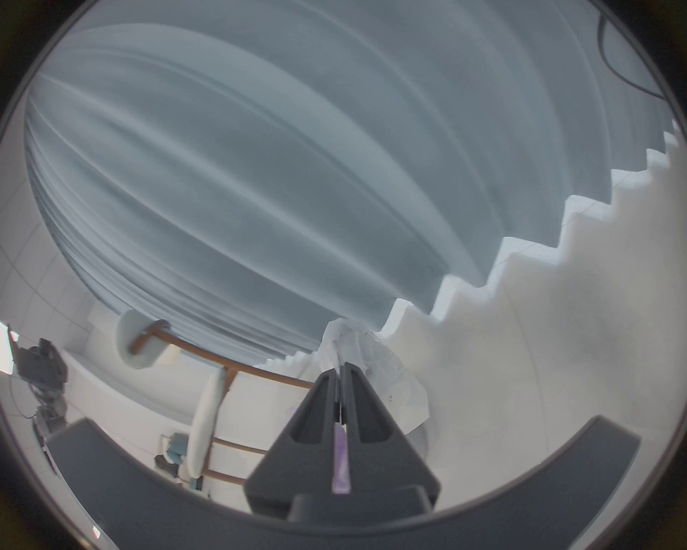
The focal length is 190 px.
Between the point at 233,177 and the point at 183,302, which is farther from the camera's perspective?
the point at 183,302

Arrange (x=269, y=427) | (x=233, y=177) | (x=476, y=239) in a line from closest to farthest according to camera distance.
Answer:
(x=233, y=177), (x=476, y=239), (x=269, y=427)

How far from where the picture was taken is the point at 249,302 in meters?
0.55

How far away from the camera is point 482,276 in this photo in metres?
0.37

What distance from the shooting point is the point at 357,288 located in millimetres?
538

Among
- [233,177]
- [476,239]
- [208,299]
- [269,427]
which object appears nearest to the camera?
[233,177]

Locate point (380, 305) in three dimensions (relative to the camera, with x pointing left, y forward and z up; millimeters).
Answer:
(-122, 597, -97)

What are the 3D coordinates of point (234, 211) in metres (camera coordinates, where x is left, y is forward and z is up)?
(0.246, 0.372, 0.146)

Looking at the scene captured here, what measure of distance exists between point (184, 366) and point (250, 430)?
2474mm

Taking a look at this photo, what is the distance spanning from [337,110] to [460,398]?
575mm

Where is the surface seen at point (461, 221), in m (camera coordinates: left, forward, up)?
(-0.211, 0.288, 0.095)

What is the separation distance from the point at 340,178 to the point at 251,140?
17.1cm

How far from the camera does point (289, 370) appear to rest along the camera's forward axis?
101.3cm

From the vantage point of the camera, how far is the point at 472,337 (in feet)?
1.28

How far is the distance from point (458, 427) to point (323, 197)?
1.831ft

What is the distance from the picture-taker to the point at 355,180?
320 millimetres

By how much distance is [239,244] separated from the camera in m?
0.39

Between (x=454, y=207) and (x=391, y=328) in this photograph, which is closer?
(x=454, y=207)

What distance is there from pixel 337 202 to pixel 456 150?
0.24 m

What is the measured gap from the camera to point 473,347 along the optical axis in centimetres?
37.7

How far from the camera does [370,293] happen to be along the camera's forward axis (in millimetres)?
567

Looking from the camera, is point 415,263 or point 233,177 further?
point 415,263

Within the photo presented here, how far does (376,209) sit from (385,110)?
0.18m
